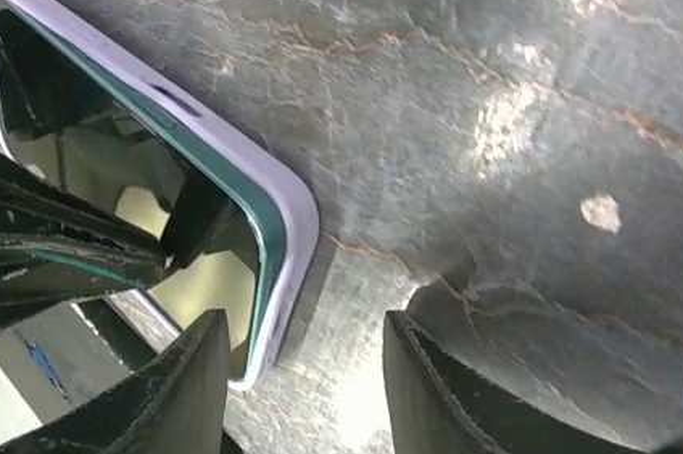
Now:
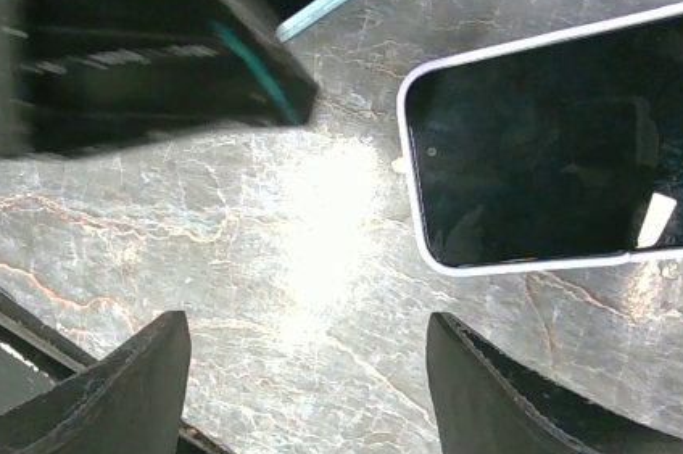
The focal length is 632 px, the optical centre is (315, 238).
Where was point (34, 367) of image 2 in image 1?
[95, 330]
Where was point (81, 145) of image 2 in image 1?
moved
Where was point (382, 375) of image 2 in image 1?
out of view
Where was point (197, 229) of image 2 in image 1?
hidden
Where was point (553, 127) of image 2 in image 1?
out of view
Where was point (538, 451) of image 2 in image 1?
on the gripper
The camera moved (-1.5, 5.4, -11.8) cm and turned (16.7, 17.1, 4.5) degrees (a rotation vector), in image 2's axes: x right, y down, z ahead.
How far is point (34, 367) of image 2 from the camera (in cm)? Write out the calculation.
Same point in image 1: (95, 330)
Lens distortion: small
Corrected for the turn = (95, 330) rotated by (-16.7, -17.1, -4.5) degrees = (-171, 603)
Disparity in y = 603 − 367 = 236 px
Pixels from centre = 603 − 238 = 365 px
Depth = (focal length × move down − pixels from centre × move ahead) ÷ disparity = (632 × 5.4 − 365 × (-11.8)) ÷ 236 = (3412.8 − (-4307)) ÷ 236 = 7719.8 ÷ 236 = 32.7 cm
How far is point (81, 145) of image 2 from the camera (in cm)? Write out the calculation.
Same point in image 1: it moved, so can't triangulate
Depth ≈ 14.2 cm
